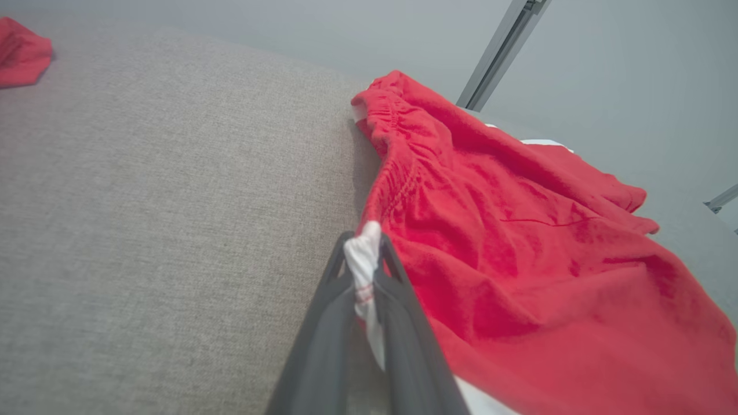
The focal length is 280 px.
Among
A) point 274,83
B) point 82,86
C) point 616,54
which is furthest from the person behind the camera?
point 616,54

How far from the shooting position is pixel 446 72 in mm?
602

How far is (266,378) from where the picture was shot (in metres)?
0.105

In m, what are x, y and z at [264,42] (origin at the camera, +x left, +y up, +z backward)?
(0.196, 0.309, -0.536)

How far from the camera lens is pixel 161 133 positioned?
169 mm

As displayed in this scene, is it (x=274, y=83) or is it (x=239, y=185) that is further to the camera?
(x=274, y=83)

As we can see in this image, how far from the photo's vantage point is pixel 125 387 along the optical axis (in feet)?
0.298

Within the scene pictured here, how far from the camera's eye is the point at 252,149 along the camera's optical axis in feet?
0.594

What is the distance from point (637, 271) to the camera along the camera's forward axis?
0.174 m

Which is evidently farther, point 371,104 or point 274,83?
point 274,83

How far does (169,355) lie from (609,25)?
81.3cm

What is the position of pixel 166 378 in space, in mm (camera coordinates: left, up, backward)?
(73, -61, -96)

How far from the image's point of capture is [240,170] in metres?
0.166

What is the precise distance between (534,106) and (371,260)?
2.436 feet

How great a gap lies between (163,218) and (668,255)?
301 millimetres

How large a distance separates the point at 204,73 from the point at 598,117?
2.740ft

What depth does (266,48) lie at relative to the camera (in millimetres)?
543

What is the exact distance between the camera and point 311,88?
26.7cm

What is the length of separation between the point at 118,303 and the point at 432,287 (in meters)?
0.130

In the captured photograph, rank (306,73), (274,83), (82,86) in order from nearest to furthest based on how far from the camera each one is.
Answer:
(82,86)
(274,83)
(306,73)

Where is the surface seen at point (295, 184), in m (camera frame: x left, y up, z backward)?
(0.044, 0.014, -0.171)

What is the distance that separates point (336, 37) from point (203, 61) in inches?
14.20

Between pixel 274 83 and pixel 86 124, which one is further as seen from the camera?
pixel 274 83
